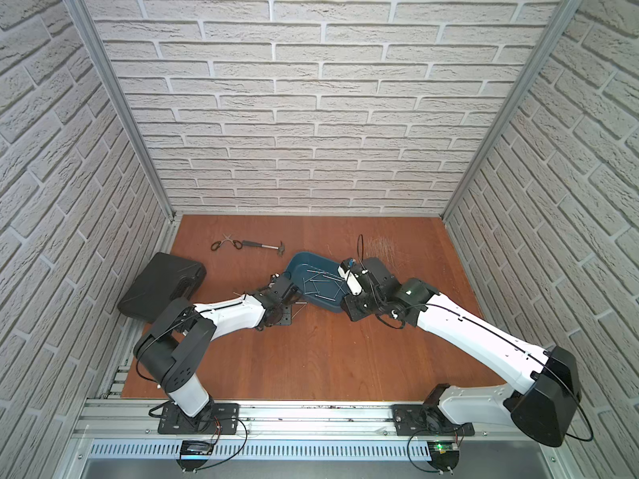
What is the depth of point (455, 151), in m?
1.035
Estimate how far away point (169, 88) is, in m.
0.873
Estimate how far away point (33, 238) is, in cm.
60.3
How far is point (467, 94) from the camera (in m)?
0.885
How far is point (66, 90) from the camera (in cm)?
68.8
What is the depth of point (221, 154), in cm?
105.3
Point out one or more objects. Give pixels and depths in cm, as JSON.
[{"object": "aluminium front rail", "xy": [264, 432], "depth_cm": 74.8}, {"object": "teal plastic storage box", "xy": [321, 281], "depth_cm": 102.2}, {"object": "black-handled scissors", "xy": [215, 246], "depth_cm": 112.0}, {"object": "small black-handled hammer", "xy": [280, 248], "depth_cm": 110.3}, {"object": "black plastic tool case", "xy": [165, 277], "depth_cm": 96.5}]
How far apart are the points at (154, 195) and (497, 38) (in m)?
1.209
